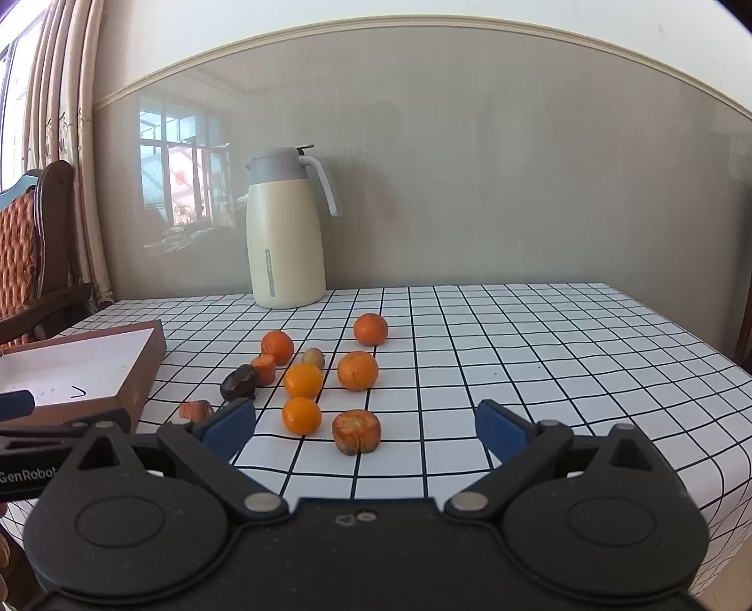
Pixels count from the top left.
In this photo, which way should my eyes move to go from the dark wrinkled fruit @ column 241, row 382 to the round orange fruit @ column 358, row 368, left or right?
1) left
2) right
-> 2
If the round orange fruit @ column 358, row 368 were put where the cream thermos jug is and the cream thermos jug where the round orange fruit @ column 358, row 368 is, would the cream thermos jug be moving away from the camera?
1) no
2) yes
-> 1
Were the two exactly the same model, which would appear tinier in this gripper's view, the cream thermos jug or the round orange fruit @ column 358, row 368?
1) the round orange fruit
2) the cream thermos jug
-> 2
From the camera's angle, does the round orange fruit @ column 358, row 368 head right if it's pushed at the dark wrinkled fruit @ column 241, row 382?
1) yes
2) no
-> 2
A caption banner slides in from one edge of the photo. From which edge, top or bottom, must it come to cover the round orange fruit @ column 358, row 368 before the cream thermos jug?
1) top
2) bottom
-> 2
